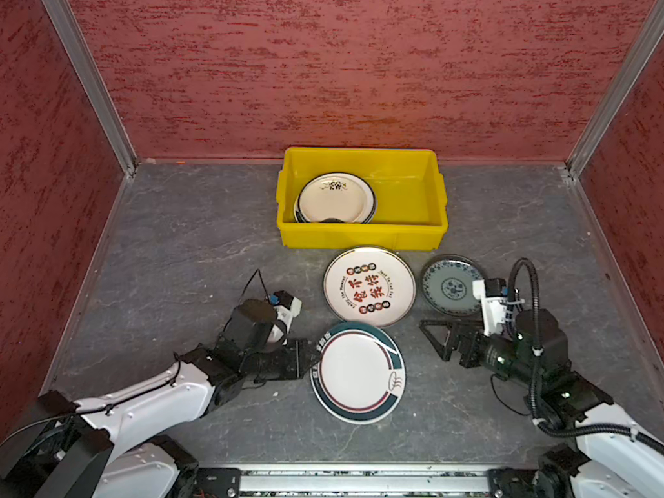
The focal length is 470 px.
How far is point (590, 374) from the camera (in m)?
0.89
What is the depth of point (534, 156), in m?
1.29
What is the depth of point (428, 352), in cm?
91.6
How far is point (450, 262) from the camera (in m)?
1.04
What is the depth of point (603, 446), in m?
0.57
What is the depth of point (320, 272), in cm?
102.7
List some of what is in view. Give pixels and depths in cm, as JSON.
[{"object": "cream plate dark brush mark", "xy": [326, 197], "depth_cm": 111.2}, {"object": "yellow plastic bin", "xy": [411, 196], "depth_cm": 115.0}]
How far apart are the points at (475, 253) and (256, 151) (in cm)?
62.3
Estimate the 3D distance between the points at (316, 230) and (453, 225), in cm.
33.9
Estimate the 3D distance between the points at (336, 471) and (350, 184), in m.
0.61
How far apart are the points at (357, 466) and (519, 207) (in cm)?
71.5
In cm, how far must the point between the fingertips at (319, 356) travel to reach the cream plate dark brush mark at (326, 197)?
39.2
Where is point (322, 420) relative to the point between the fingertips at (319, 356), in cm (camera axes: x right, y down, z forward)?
0.7, 10.5, -2.7
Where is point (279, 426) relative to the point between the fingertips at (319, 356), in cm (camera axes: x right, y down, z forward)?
-6.9, 11.4, -3.1
